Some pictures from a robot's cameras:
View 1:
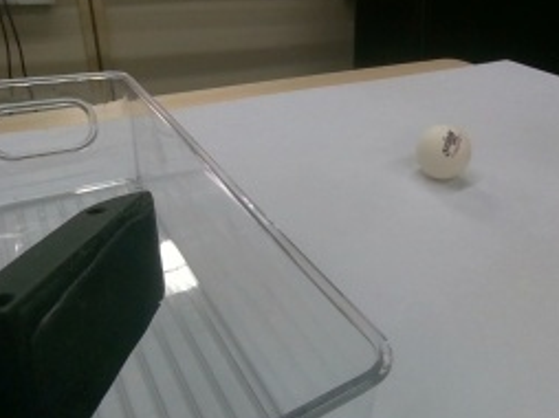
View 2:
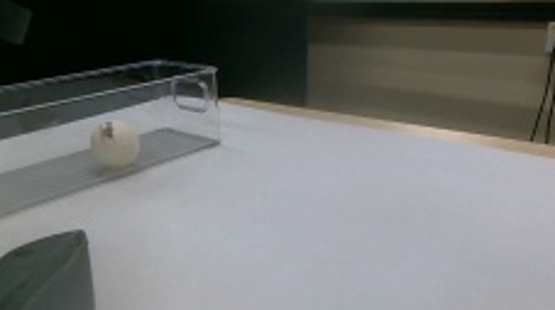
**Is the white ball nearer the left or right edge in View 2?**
Left

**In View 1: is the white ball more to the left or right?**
Right

